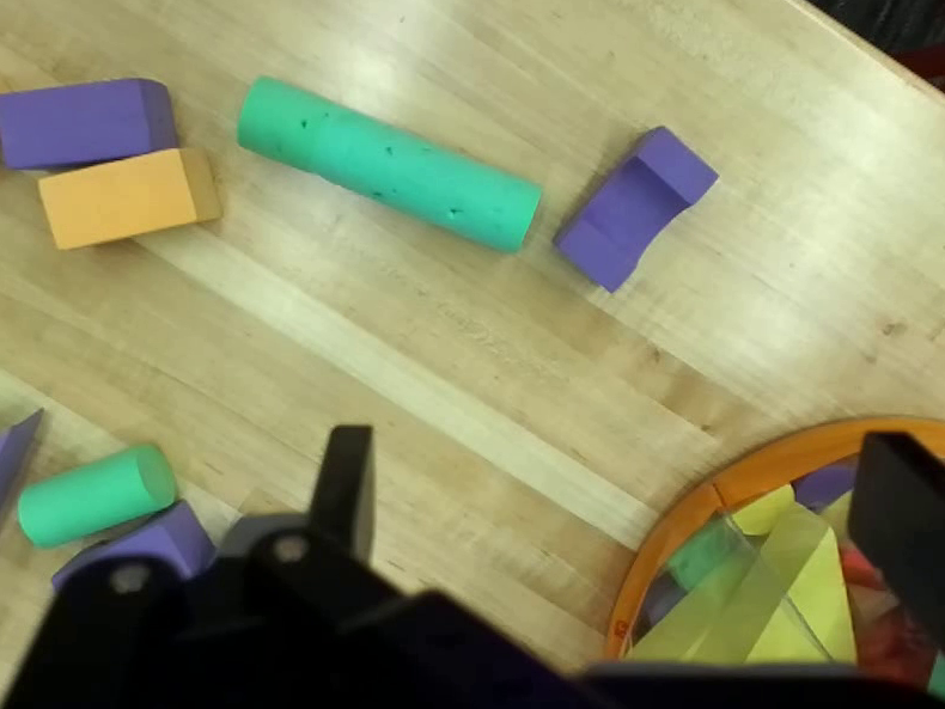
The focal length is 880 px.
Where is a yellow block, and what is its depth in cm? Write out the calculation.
Pixel: (138, 195)
Endpoints: (47, 214), (213, 179)
Apparent size = √((213 - 47)² + (214 - 179)²) = 170 px
Physical size ≈ 8.6 cm
Distance = focal length · physical size / apparent size = 880 · 8.6 / 170 = 44.5 cm
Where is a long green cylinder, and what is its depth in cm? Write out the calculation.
Pixel: (297, 129)
Endpoints: (243, 106), (530, 222)
Apparent size = √((530 - 243)² + (222 - 106)²) = 310 px
Physical size ≈ 15.6 cm
Distance = focal length · physical size / apparent size = 880 · 15.6 / 310 = 44.3 cm
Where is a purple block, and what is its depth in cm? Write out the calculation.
Pixel: (90, 123)
Endpoints: (80, 85), (90, 163)
Apparent size = √((90 - 80)² + (163 - 85)²) = 79 px
Physical size ≈ 3.9 cm
Distance = focal length · physical size / apparent size = 880 · 3.9 / 79 = 43.4 cm
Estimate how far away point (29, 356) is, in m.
0.499
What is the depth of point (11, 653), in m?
0.533
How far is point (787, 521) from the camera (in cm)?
43.5
